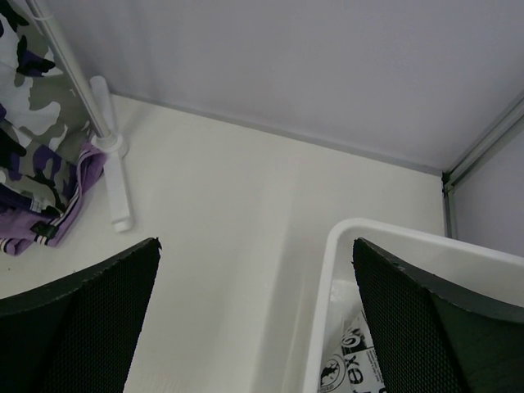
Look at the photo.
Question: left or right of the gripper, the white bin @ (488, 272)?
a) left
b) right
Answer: b) right

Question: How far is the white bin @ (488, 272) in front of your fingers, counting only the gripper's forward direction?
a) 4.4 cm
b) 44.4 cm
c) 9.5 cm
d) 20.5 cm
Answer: c) 9.5 cm

